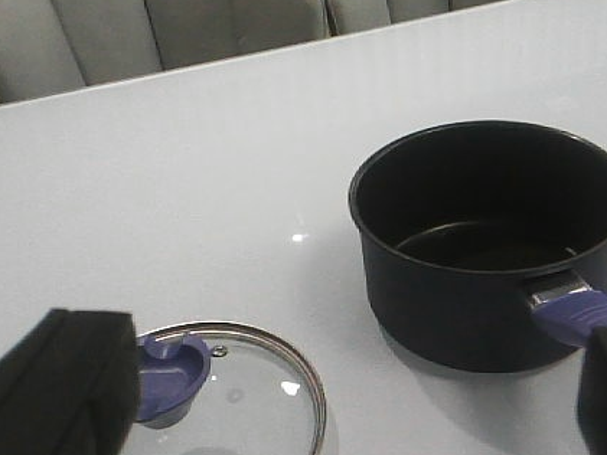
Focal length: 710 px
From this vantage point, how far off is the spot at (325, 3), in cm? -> 106.6
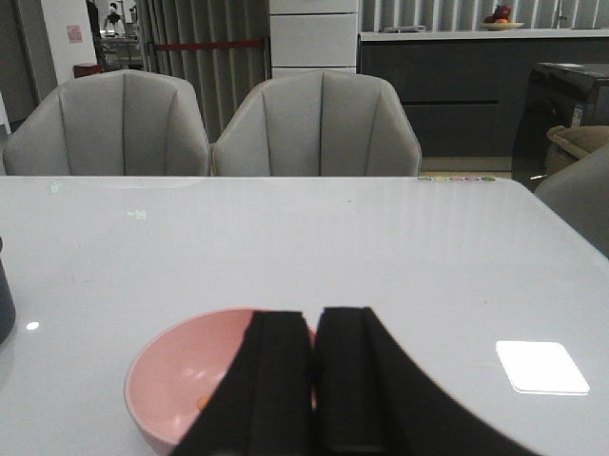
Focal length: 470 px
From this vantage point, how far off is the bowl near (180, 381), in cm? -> 35.2
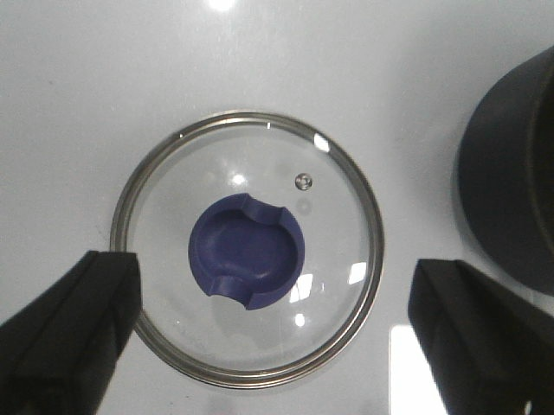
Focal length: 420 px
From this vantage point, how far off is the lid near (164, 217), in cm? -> 27.9
